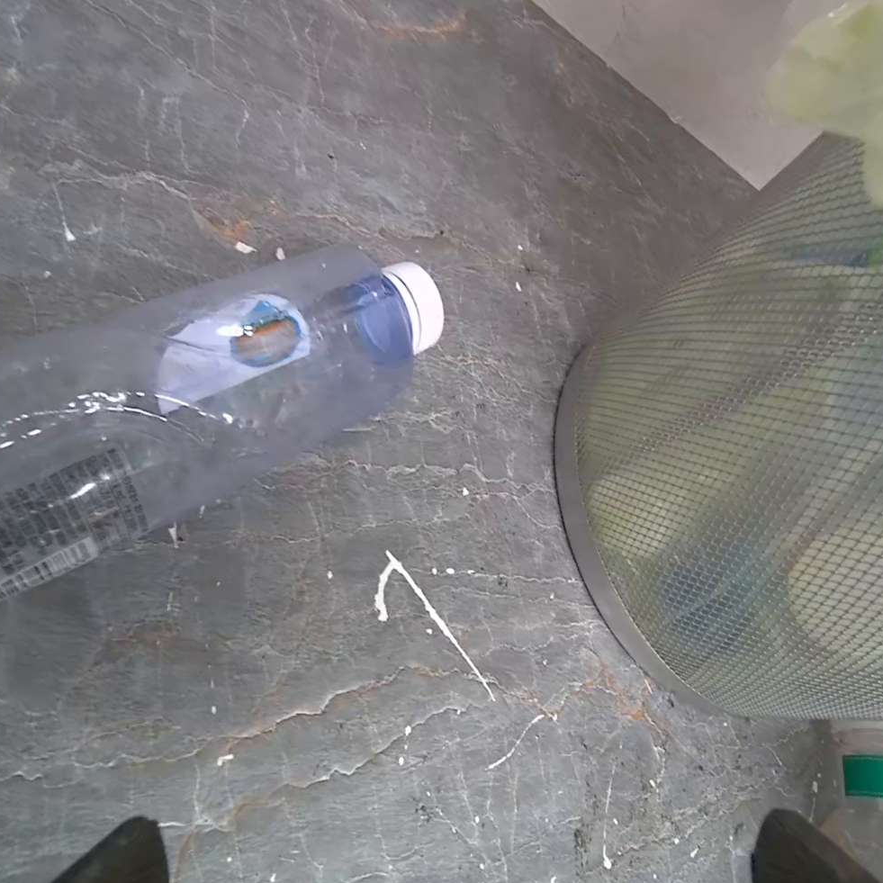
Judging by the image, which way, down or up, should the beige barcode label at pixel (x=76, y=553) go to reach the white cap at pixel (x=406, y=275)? Up.
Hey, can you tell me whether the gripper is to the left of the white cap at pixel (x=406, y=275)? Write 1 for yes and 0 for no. 0
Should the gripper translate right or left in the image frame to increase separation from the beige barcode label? Right.
